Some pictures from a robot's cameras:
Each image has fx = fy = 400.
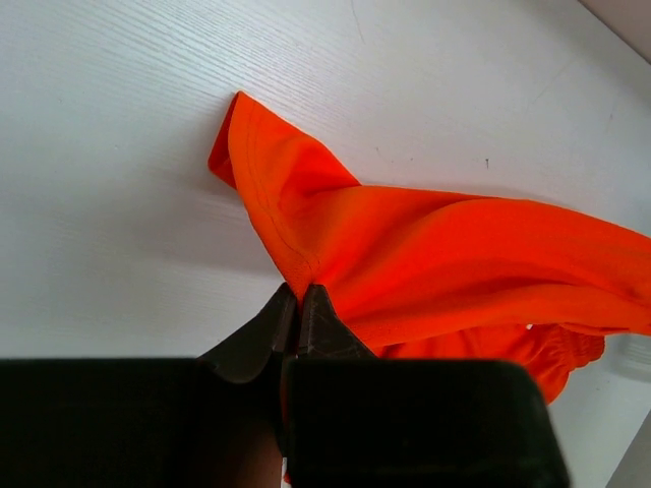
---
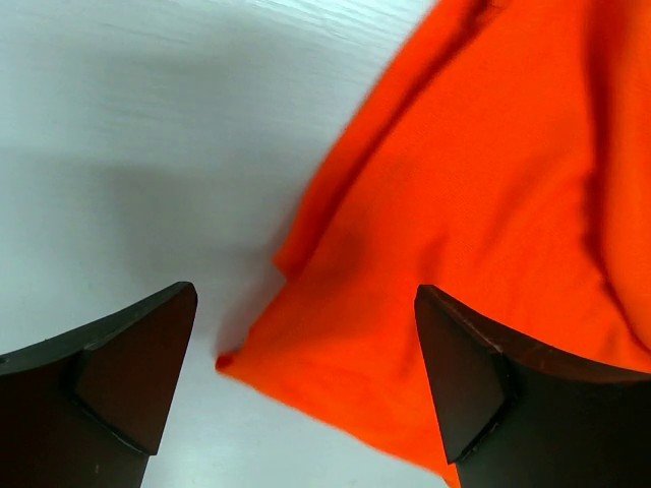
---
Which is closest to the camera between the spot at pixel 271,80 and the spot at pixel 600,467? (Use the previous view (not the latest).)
the spot at pixel 271,80
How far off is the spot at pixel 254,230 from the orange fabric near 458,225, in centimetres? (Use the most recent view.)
10.2 centimeters
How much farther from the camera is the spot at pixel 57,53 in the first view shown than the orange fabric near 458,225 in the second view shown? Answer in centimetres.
4.3 centimeters
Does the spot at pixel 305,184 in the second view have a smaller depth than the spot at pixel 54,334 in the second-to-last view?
yes
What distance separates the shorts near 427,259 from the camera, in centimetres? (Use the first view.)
32.0 centimeters
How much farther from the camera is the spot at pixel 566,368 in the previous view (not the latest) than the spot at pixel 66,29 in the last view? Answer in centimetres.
34.7 centimeters
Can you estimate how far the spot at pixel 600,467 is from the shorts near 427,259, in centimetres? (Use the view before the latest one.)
68.2 centimeters
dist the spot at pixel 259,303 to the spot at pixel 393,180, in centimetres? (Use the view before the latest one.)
16.2 centimeters
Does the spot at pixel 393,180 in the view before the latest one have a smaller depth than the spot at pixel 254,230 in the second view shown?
no
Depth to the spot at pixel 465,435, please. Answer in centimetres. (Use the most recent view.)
9.9 centimeters
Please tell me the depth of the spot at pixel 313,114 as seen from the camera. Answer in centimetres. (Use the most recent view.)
16.6 centimeters
